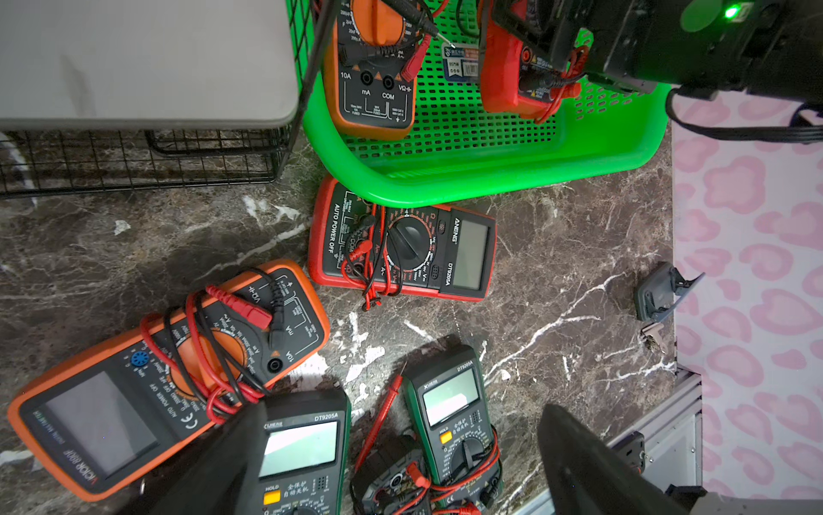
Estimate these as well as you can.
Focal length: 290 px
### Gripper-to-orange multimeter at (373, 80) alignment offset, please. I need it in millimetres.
Left 22 mm / up 102 mm.

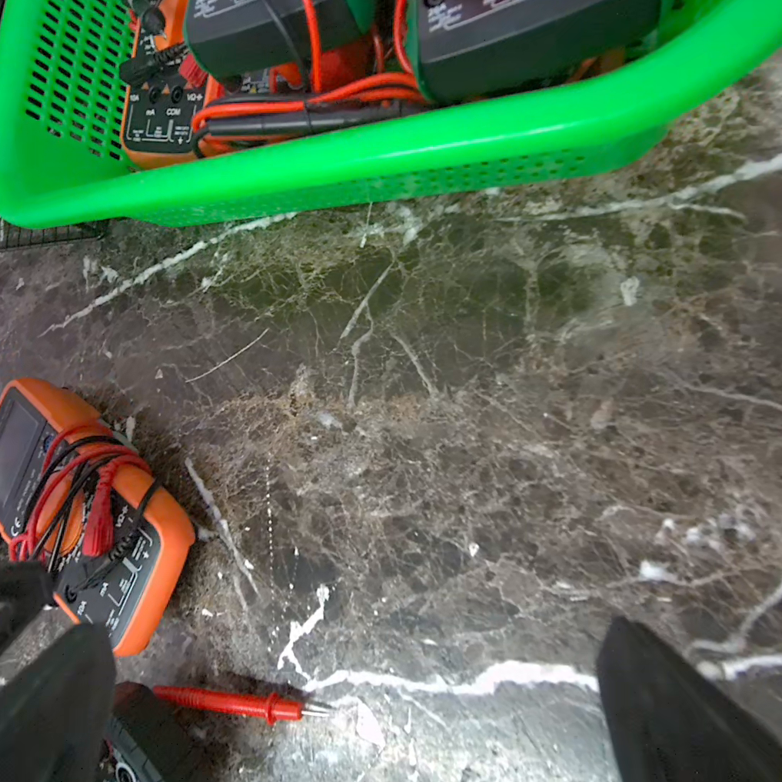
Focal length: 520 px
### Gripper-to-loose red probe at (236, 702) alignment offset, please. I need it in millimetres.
Left 59 mm / down 166 mm.

